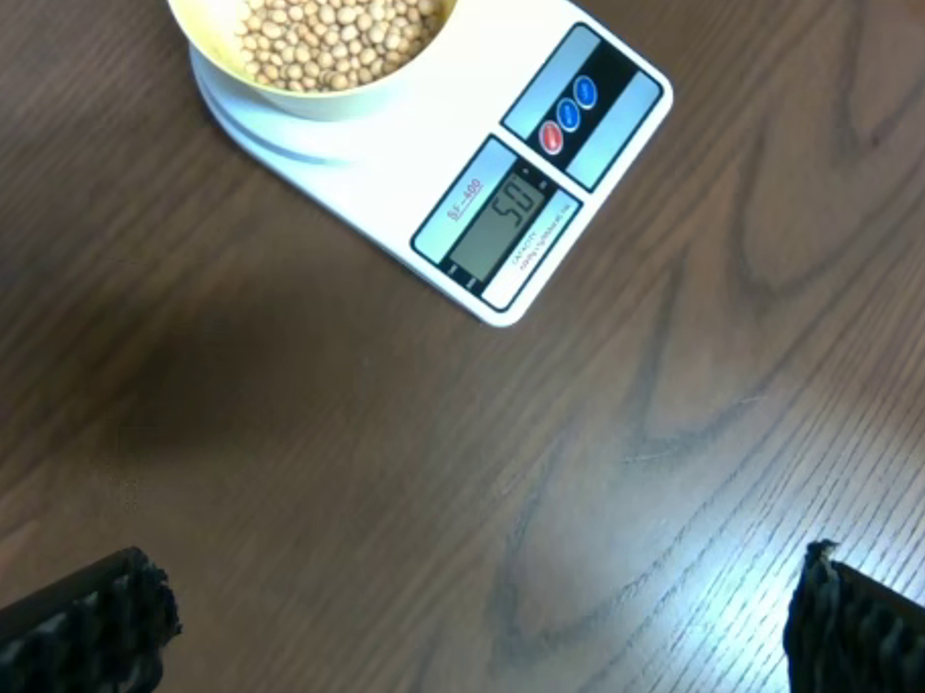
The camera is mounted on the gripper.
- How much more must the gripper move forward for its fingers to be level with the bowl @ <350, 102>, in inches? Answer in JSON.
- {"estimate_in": 8.3}
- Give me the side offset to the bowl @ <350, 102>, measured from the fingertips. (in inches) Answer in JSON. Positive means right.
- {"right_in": -2.1}
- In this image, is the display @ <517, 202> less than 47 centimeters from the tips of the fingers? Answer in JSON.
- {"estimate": true}
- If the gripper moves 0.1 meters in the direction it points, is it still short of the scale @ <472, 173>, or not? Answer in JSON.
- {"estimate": true}
